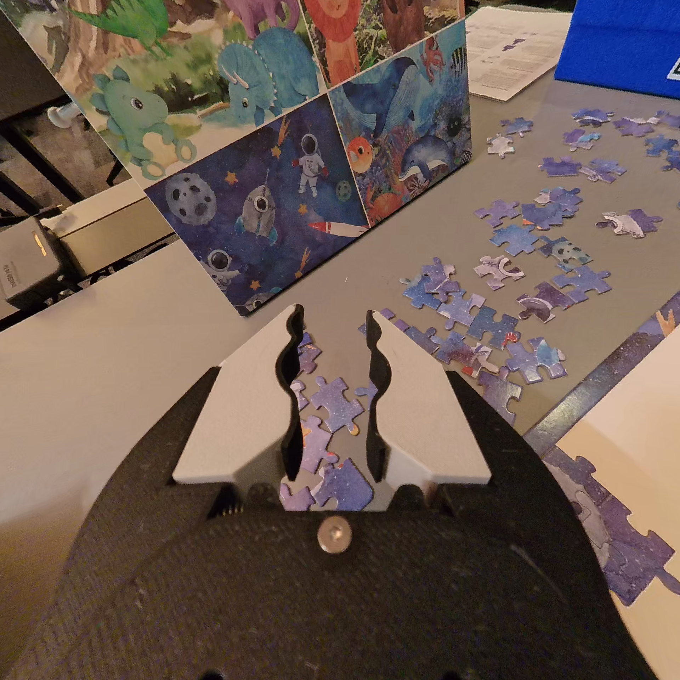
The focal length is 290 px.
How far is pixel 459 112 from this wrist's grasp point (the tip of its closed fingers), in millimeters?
271

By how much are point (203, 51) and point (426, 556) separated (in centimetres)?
25.8

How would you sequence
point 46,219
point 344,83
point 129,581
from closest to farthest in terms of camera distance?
point 129,581 < point 344,83 < point 46,219

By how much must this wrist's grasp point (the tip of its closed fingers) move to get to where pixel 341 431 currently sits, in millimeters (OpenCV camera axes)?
(1, 77, 41)

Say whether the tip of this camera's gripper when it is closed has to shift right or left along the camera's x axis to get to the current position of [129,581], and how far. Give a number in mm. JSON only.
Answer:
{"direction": "left", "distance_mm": 34}

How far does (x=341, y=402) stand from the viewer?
202mm

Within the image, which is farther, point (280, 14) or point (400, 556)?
point (280, 14)

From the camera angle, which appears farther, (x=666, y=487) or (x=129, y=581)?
(x=666, y=487)

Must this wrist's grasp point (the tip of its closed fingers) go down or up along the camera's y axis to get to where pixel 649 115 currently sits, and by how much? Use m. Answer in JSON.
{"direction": "up", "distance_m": 0.231}

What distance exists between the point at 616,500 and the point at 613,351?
0.312 ft

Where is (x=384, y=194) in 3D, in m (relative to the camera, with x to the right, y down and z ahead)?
(0.043, -0.139, 0.274)

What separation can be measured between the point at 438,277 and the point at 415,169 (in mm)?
121

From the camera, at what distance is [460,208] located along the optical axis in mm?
283

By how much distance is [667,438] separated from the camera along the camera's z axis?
0.17 m

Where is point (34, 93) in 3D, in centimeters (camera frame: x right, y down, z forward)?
(-17.0, -13.7, 15.9)

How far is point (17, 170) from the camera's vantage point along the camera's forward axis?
2070 millimetres

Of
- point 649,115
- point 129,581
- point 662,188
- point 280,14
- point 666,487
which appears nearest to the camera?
point 129,581

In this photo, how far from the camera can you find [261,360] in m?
0.10

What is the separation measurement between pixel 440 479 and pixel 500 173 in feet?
1.13

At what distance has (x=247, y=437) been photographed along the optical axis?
0.07 m

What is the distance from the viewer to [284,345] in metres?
0.10

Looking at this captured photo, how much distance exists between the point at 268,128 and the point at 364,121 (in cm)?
8.5

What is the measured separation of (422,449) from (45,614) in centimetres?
22.4

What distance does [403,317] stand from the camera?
231 mm

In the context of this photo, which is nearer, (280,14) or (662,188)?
(280,14)

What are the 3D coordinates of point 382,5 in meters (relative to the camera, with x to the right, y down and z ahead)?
(0.031, -0.245, 0.209)

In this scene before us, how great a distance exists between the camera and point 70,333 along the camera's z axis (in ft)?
0.89
